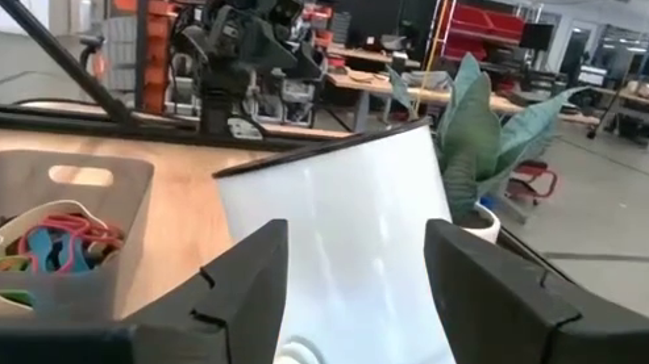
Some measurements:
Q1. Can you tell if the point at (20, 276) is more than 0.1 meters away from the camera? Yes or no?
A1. Yes.

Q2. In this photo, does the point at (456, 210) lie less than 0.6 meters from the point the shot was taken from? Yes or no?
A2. Yes.

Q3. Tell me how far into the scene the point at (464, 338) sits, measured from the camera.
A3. Approx. 0.087 meters.

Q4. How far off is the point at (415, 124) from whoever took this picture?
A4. Approx. 0.180 meters.

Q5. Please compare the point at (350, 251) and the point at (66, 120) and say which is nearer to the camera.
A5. The point at (350, 251).

